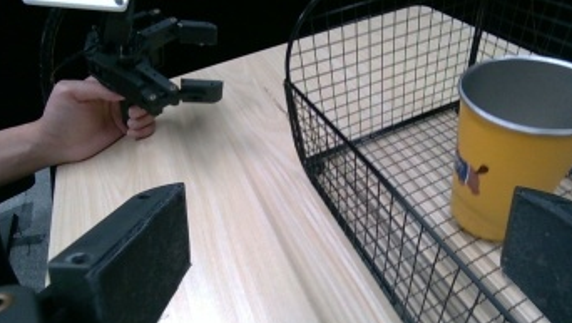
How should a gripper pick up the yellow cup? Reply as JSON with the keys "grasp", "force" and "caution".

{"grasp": "close the jaws on opposite sides of the cup", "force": "gentle but firm", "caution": "keep it upright and lift it clear of the wire sides"}

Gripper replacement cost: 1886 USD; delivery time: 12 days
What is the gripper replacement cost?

1886 USD

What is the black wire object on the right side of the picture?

A wire basket

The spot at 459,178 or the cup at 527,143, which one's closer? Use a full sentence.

Between the cup at 527,143 and the spot at 459,178, the lens is nearest to the cup at 527,143.

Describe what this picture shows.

A yellow cup sits in a black wire basket on a light wooden table, while a person's hand holds a black gripper device at the left.

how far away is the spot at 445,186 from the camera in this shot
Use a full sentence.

The spot at 445,186 has a depth from the camera of 316 mm.

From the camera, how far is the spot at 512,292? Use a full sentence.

The spot at 512,292 lies at roughly 236 mm from the camera.

